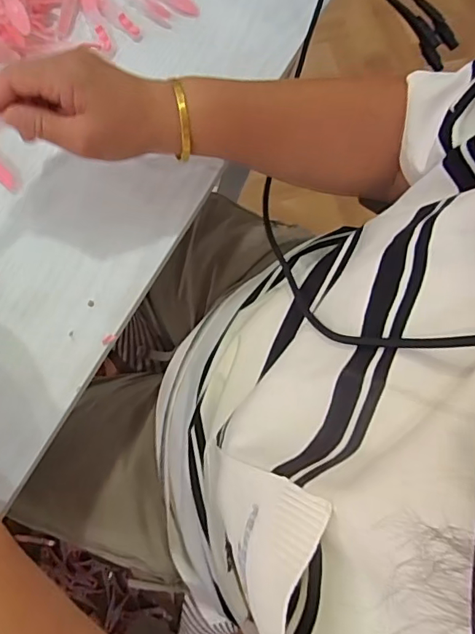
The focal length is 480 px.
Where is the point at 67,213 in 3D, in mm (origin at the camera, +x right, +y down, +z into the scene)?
(-140, -87, 366)

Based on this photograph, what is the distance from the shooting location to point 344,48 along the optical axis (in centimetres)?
140.2

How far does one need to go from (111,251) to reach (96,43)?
190mm

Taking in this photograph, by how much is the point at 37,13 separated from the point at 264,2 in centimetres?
20.9

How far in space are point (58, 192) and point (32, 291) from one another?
3.34 inches

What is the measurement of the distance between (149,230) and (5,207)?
11.8 cm

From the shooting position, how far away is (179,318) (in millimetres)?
545

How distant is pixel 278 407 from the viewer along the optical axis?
29.4 cm

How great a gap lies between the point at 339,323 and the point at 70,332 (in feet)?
0.63

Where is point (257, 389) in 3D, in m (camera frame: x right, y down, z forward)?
(0.008, 0.042, 0.321)

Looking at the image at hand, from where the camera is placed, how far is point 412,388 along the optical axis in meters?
0.25

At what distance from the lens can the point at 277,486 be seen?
0.805ft

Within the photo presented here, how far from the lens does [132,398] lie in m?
0.52

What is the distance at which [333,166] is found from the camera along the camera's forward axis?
1.219ft

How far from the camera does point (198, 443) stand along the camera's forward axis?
38.3cm

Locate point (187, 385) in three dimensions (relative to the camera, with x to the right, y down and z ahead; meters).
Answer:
(-0.050, 0.056, 0.436)

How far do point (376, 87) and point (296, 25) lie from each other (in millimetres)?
133

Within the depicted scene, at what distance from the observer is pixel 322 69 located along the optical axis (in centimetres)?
143.1
